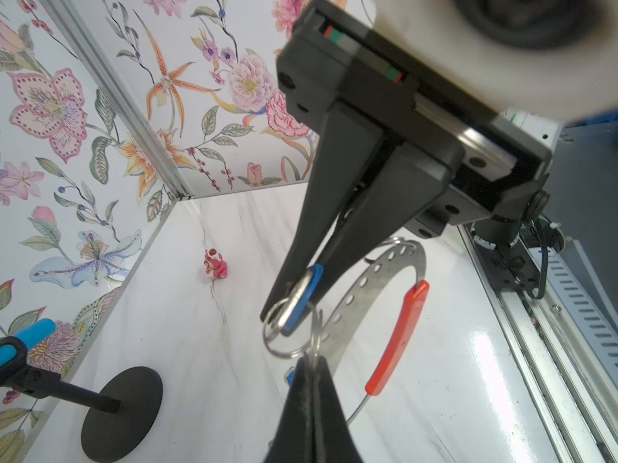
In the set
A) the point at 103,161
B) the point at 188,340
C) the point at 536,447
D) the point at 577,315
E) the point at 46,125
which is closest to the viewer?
the point at 536,447

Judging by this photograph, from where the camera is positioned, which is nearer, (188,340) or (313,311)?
(313,311)

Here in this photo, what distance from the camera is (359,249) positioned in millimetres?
90

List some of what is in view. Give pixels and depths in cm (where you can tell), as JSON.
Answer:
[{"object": "red sleeve", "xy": [398, 336]}, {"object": "keyring", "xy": [396, 240]}, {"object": "split ring", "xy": [270, 344]}, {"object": "blue-tagged key", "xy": [303, 298], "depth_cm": 8.1}]

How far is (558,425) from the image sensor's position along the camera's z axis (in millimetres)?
297

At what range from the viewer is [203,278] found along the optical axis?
55.1cm

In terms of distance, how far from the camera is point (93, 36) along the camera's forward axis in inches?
22.13

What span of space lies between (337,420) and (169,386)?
459 millimetres

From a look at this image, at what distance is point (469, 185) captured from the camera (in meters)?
0.104

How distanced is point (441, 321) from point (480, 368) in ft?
0.229

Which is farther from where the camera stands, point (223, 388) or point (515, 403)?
point (223, 388)

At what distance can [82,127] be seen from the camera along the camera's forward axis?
0.572m

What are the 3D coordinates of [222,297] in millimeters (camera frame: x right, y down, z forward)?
(-168, 119, 508)

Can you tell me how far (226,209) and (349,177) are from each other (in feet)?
2.131

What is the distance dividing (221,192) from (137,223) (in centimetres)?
24.7

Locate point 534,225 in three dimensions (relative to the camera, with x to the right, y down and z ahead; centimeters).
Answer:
(39.4, -1.0, 45.0)

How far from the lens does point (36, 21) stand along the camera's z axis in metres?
0.496

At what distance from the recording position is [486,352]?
0.353 m
